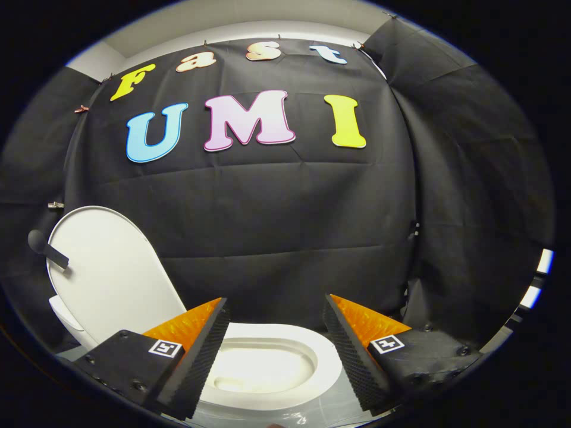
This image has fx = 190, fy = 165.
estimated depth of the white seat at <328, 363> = 29 cm
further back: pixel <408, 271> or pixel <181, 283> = pixel <408, 271>
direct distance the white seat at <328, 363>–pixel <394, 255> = 67 cm
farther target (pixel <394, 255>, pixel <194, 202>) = pixel <394, 255>
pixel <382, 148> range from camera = 77 cm
